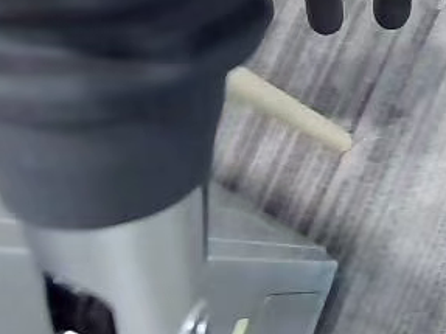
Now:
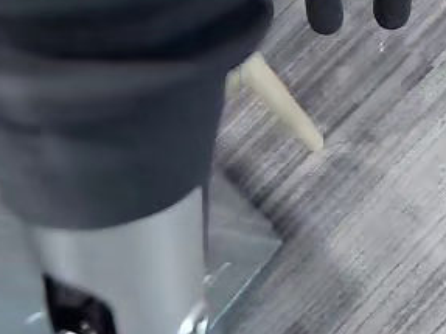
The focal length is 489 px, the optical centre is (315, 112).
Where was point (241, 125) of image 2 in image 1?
[266, 154]
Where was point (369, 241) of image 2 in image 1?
[436, 229]
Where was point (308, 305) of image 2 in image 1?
[393, 327]
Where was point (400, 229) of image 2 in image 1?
out of view
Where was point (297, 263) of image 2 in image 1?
[365, 283]
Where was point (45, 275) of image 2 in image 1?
on the gripper
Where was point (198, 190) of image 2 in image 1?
on the gripper
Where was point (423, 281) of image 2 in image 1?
out of view
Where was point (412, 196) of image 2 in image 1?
out of view
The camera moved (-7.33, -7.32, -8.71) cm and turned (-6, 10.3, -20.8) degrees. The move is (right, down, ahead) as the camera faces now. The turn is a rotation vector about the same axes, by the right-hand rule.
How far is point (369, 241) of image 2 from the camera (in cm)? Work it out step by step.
Same point in image 1: (436, 229)
Lens distortion: small
Corrected for the turn = (436, 229) rotated by (6, -10.3, 20.8) degrees = (308, 193)
Parallax in x = 308 - 369 = -61 px
Pixels from centre = 308 - 315 = -7 px
Depth = (focal length * move right - pixels from centre * move ahead) / parallax = (489 * (-7.33) - (-7) * (-8.71)) / (-61) = (-3584.37 - 60.97) / (-61) = -3645.34 / (-61) = 59.8 cm
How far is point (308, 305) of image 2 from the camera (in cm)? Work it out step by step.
Same point in image 1: (393, 327)
Lens distortion: small
Corrected for the turn = (393, 327) rotated by (6, -10.3, 20.8) degrees = (236, 267)
Parallax in x = 236 - 308 = -72 px
Pixels from centre = 236 - 315 = -79 px
Depth = (focal length * move right - pixels from centre * move ahead) / parallax = (489 * (-7.33) - (-79) * (-8.71)) / (-72) = (-3584.37 - 688.09) / (-72) = -4272.46 / (-72) = 59.3 cm
